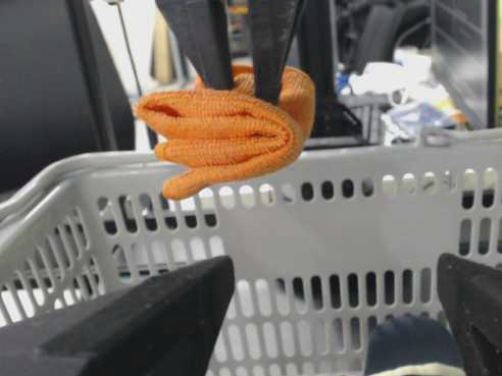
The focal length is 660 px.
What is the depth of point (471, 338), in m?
0.142
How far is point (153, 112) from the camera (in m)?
0.267
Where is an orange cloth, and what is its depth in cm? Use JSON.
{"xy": [228, 135], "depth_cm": 26.2}
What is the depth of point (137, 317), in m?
0.107
